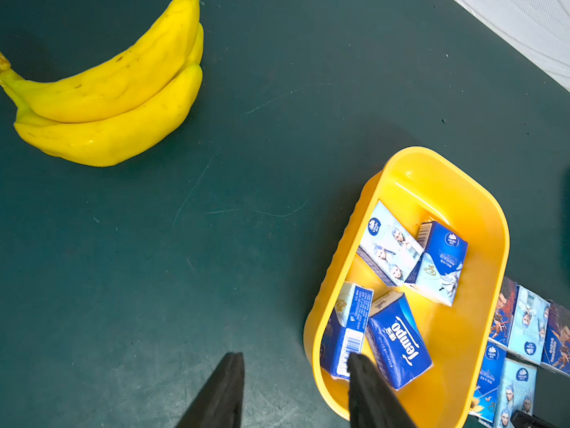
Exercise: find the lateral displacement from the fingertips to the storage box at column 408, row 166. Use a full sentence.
The lateral shift required before the jaws line up with the storage box at column 408, row 166 is 12 cm right.
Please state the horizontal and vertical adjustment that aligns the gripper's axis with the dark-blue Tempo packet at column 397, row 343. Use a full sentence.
To center the dark-blue Tempo packet at column 397, row 343 on the tool axis, the gripper moves 10 cm right and 14 cm down.
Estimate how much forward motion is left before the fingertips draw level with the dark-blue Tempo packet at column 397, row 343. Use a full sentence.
Along the tool axis, the dark-blue Tempo packet at column 397, row 343 sits beyond the tool tip by 13 cm.
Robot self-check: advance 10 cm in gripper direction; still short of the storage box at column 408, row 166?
Yes
